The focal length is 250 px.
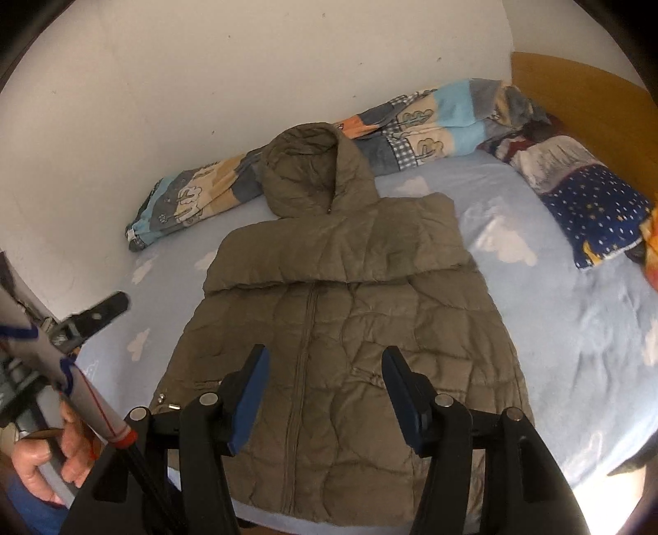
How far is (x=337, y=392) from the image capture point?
279 mm

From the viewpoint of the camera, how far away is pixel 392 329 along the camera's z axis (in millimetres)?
310

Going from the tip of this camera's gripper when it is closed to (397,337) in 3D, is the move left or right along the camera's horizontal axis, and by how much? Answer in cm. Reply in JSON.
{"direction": "right", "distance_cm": 8.8}

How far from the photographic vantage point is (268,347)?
351 mm

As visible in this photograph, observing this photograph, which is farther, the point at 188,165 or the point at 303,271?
the point at 188,165

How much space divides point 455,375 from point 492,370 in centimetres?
4.6

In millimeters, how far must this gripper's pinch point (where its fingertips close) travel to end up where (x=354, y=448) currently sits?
177

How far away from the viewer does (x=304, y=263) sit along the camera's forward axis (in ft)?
1.289

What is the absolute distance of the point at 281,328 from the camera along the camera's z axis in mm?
367

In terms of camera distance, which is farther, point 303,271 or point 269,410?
point 303,271

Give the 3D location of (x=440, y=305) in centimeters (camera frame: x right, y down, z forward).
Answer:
(15.0, 2.8, 30.6)

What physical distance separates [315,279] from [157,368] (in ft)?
1.307

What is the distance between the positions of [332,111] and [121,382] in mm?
1285

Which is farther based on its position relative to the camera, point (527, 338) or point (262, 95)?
point (262, 95)

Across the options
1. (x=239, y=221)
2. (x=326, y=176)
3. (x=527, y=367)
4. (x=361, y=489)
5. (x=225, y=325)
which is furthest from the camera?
(x=239, y=221)

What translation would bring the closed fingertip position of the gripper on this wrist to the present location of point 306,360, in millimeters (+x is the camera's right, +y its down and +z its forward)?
(-27, 64, 191)

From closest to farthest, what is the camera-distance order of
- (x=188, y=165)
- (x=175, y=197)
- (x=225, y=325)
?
(x=225, y=325)
(x=175, y=197)
(x=188, y=165)

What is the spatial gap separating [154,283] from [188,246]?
0.569 ft

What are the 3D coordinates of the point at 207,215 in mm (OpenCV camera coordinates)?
(-439, -252, 839)

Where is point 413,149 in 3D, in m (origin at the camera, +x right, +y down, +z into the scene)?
(0.252, -0.388, 0.620)

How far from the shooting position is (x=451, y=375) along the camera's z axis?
242 millimetres

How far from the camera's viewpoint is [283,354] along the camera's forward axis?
336 mm

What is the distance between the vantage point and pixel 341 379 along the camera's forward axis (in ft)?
0.943

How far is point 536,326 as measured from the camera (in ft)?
0.873

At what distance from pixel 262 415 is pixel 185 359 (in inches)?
7.50

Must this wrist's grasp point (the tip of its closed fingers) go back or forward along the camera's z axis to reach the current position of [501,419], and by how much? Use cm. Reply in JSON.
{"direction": "back", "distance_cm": 6.7}

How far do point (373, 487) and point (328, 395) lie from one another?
125 millimetres
